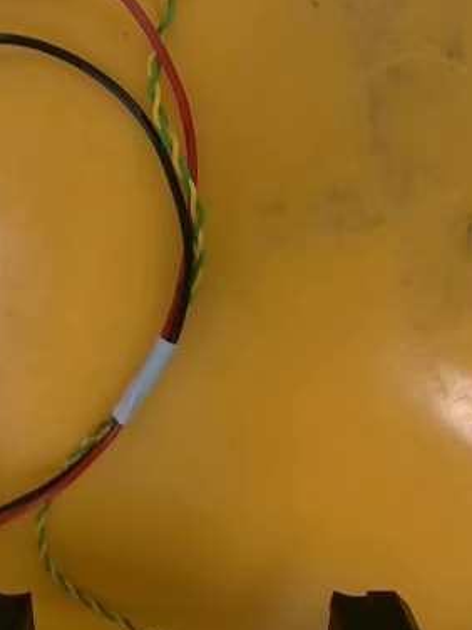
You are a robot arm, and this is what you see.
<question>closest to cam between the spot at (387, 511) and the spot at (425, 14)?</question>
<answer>Closer: the spot at (425, 14)</answer>
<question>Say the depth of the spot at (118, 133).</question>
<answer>The depth is 128 millimeters.</answer>
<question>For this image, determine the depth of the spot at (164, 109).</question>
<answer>126 millimeters.</answer>
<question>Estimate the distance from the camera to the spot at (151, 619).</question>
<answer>Depth: 185 millimeters.</answer>
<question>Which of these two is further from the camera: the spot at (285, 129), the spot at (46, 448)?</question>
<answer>The farther one is the spot at (46, 448).</answer>
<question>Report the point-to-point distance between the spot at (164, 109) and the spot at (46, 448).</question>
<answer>It comes to 85 millimeters.</answer>
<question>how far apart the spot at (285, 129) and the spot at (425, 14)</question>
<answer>The distance is about 33 millimeters.</answer>
